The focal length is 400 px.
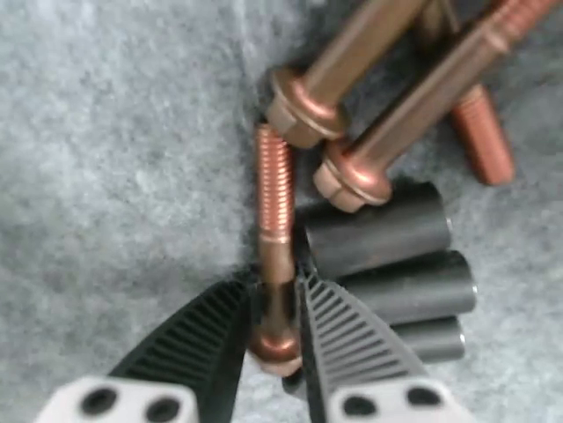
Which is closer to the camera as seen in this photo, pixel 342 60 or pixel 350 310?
pixel 342 60

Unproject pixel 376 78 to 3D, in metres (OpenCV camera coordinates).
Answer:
(0.020, -0.028, 0.084)

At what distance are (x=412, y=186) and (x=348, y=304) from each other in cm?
3.2

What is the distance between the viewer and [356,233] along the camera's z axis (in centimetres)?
9.0

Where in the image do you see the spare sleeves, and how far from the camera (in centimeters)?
(380, 236), 8.9 centimeters

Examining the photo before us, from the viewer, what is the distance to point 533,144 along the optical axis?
93 mm

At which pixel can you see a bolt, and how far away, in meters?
[274, 203], 0.090 meters

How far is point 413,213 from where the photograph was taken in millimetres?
87

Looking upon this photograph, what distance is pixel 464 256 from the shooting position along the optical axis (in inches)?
4.28

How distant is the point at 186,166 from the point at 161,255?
27mm

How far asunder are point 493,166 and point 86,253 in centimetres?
10.1

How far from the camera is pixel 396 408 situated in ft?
0.22

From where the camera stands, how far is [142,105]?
0.277 ft

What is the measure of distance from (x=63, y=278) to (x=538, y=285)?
0.437 feet

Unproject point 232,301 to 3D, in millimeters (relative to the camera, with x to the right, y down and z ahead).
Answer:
(-13, 23, 103)

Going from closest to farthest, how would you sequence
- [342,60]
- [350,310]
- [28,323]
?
[342,60]
[350,310]
[28,323]

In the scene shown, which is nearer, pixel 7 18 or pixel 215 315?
pixel 7 18

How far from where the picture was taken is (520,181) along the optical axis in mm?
98

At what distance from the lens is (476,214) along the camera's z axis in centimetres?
10.2
